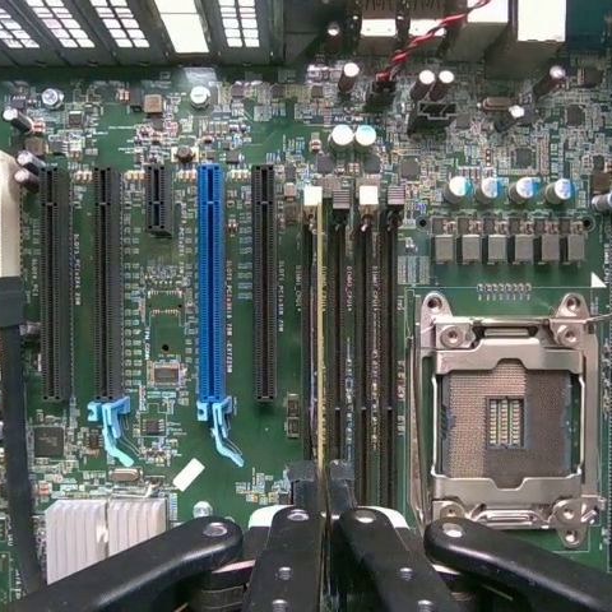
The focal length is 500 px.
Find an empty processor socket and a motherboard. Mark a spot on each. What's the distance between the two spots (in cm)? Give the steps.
Empty processor socket: pixel (505, 421), depth ≈ 19.8 cm
Motherboard: pixel (172, 293), depth ≈ 19.9 cm
Gap in the image plane ≈ 14.1 cm
Depth gap = 19.9 − 19.8 = 0.1 cm
Distance = √(gap in the image plane² + depth gap²) = √(14.1² + 0.1²) = 14.1 cm
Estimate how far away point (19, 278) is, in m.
0.18
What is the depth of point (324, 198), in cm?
19.3
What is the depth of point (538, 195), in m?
0.20
